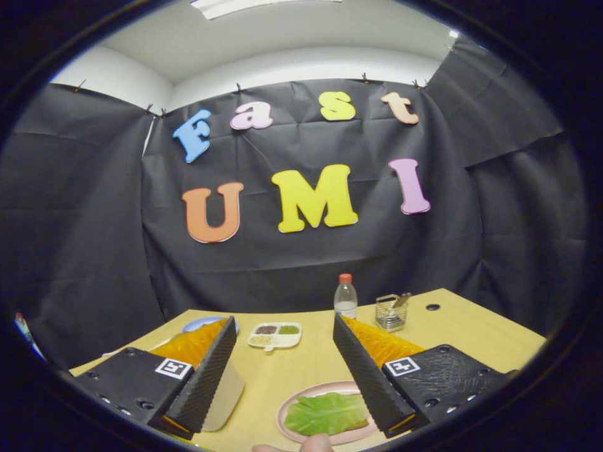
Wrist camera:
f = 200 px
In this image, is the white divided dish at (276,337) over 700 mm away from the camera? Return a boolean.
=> false
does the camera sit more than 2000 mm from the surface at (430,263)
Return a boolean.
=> false
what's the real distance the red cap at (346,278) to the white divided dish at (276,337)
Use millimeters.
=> 297 mm
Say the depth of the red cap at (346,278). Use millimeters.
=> 502 mm
